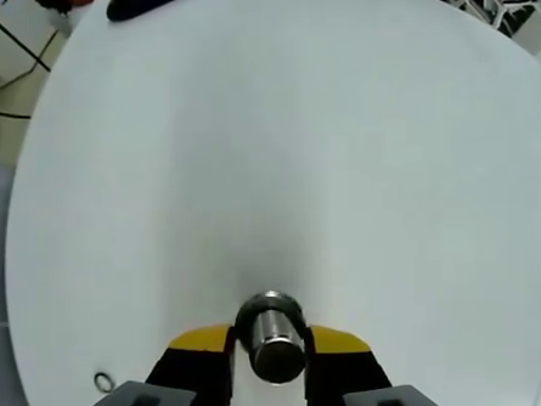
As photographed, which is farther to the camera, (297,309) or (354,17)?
(354,17)

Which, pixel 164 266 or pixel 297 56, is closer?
pixel 164 266

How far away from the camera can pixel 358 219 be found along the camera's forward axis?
5.89 inches

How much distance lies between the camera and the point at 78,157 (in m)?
0.153

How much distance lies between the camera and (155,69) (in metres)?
0.174

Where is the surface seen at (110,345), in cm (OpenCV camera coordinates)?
(-10.1, 8.9, 12.1)

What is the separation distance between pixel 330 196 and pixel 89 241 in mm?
157

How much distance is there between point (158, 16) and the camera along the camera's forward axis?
19.6 centimetres

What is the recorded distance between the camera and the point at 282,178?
0.505 ft

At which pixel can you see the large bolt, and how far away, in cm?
(275, 338), 7.5 cm

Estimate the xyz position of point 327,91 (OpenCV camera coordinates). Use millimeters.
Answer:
(42, -81, 173)

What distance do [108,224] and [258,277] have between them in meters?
0.101

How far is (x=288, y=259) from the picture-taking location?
14.2 centimetres

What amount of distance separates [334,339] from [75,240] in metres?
0.167

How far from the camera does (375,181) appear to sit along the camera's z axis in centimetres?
15.7

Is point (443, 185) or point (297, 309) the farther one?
point (443, 185)

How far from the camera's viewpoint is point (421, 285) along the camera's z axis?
14.1 centimetres

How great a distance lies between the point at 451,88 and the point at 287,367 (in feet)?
0.873
